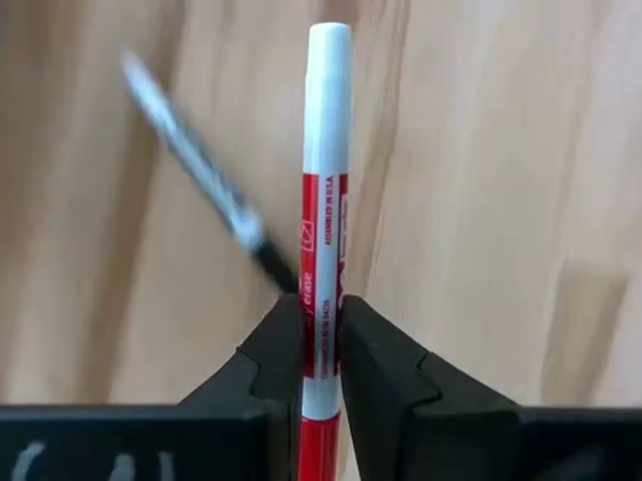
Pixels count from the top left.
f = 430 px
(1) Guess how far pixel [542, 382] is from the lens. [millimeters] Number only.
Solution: 194
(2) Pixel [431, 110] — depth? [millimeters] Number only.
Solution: 193
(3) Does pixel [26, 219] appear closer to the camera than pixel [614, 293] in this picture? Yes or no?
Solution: yes
